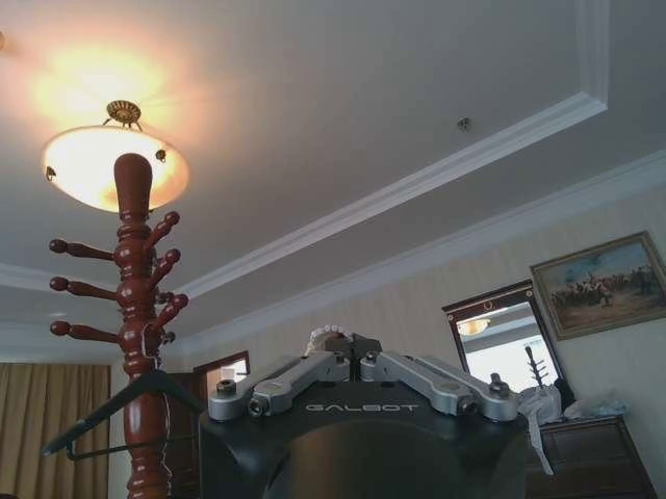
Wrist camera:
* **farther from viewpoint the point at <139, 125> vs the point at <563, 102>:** point at <563, 102>
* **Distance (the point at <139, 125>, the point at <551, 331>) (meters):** 3.1
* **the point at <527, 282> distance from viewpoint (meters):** 3.2
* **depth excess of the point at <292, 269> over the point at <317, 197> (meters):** 0.8
